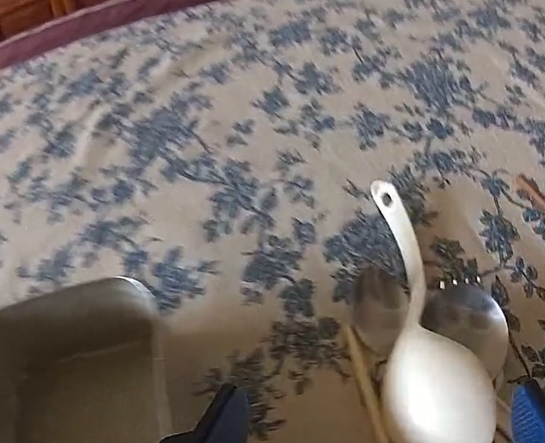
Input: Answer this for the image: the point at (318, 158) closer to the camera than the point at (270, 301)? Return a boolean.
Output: False
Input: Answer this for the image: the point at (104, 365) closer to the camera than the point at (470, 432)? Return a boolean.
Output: False
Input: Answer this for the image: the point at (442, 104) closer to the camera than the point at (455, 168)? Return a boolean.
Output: False
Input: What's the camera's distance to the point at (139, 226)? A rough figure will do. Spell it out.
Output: Thirty centimetres.
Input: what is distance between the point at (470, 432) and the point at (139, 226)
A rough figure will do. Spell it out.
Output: Twenty-three centimetres.
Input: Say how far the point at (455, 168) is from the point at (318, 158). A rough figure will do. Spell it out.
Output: Nine centimetres.
